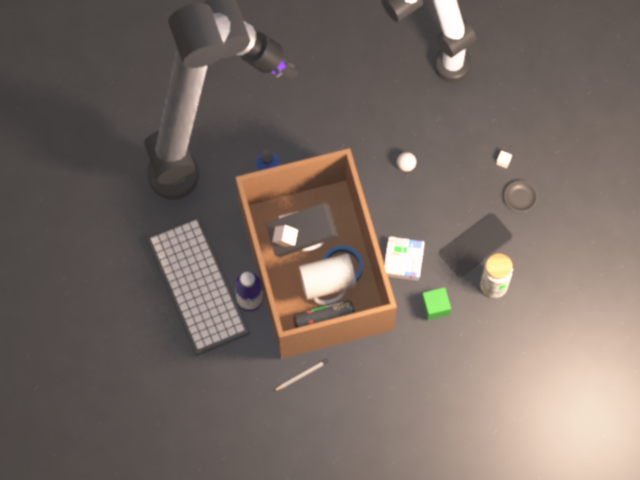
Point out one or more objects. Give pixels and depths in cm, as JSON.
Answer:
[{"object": "cube", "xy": [436, 304], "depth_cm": 437.3}]

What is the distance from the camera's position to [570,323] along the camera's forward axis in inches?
173.63

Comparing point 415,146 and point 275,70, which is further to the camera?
point 415,146

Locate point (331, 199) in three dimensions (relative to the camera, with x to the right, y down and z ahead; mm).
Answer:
(26, -92, 4506)

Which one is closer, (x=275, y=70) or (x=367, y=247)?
(x=275, y=70)

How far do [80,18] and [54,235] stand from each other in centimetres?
54.3

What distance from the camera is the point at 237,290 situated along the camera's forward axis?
170.31 inches

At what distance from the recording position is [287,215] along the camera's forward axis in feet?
14.330

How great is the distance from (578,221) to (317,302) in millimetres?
625

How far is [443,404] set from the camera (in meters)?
4.350

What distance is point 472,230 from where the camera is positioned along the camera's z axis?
447.4 cm

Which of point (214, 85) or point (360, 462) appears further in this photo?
point (214, 85)

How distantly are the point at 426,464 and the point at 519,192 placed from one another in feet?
2.195

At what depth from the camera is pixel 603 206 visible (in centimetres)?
450.1

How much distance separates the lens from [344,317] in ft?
13.906

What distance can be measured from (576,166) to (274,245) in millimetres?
731

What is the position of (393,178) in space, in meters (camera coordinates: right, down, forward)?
(0.168, -0.141, 4.525)

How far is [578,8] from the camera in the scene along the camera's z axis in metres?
4.665
